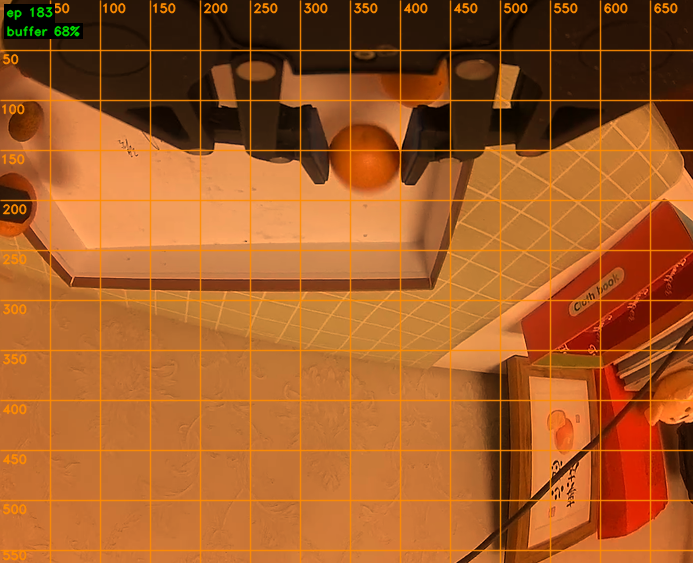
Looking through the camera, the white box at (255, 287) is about 28.3 cm away.
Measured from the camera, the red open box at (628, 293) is 27.0 cm away.
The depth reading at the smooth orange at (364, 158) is 13.4 cm.
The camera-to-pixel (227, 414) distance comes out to 40.8 cm.
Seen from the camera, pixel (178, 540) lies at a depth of 30.5 cm.
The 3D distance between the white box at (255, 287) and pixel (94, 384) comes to 26.7 cm.
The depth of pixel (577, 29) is 4.0 cm.
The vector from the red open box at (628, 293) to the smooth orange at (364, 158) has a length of 29.4 cm.
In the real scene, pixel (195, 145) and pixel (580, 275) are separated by 38.0 cm, point to point.
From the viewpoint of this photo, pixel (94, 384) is 35.3 cm away.
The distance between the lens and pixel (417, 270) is 27.9 cm.
